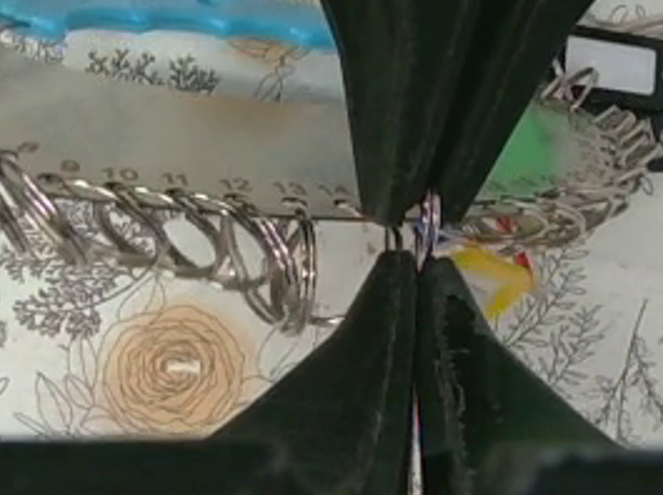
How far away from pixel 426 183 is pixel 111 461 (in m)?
0.117

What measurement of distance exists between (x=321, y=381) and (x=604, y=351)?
8.71 inches

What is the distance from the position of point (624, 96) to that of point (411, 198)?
15.5cm

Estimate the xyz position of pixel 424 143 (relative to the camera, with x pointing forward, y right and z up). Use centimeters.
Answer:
(14.1, 1.3, 1.5)

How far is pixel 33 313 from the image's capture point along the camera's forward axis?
0.910 ft

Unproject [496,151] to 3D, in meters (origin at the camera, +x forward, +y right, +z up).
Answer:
(0.146, 0.025, 0.015)

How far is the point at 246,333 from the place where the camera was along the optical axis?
0.285 meters

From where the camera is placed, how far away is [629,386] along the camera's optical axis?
30.2cm

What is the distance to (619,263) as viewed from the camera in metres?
0.298

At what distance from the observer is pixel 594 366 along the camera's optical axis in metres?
0.300

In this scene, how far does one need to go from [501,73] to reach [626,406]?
0.198 meters

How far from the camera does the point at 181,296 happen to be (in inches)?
11.09

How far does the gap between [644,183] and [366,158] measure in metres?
0.168

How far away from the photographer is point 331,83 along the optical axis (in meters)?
0.275

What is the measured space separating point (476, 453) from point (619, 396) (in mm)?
240

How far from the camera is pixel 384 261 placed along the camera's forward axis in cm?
14.2

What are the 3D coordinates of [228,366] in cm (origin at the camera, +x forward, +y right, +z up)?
(28.6, -2.8, -3.3)

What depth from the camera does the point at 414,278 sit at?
0.133m
